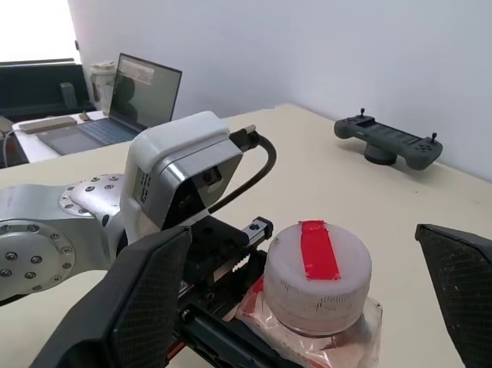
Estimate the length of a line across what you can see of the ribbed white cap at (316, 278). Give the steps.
Real span ~ 3.8 cm
Endpoints: (265, 273), (370, 285)
Span in the image = sqrt((370 - 265)**2 + (285 - 273)**2) = 106 px
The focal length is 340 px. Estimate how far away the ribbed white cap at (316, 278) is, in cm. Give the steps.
Depth = focal length * real span / span in the image = 340 * 3.8 / 106 = 12.2 cm
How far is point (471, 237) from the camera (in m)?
0.082
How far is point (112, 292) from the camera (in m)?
0.064
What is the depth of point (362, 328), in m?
0.129
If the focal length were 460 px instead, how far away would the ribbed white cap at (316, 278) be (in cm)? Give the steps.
Depth = focal length * real span / span in the image = 460 * 3.8 / 106 = 16.5 cm
